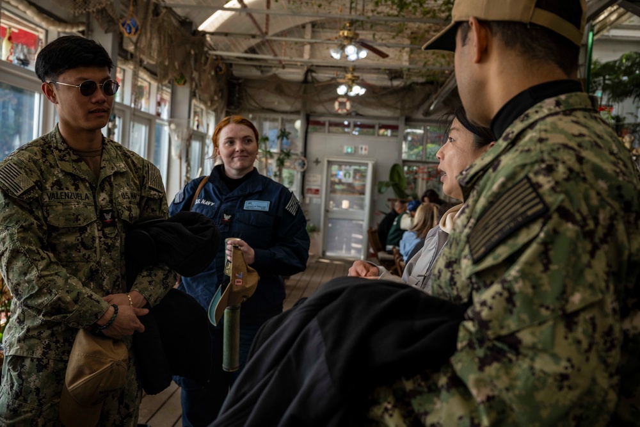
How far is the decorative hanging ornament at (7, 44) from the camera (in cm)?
462.5
